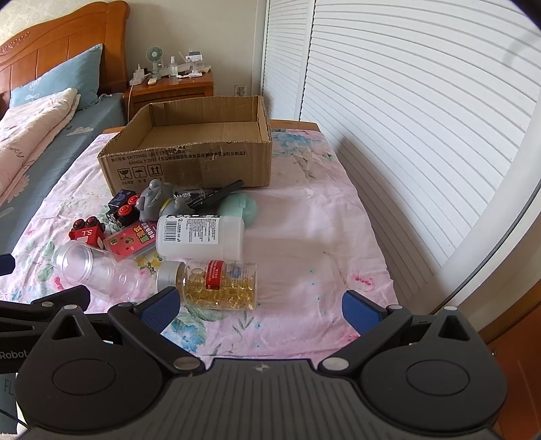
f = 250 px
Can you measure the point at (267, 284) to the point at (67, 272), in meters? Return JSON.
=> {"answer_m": 0.22}
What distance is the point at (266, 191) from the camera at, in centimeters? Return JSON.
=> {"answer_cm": 37}
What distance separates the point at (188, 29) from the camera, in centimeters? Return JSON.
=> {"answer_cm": 109}
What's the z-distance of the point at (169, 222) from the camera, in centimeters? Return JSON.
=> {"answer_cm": 23}
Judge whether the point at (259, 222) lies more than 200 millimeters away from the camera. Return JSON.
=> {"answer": true}
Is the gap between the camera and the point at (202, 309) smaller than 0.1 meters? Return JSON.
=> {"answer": false}
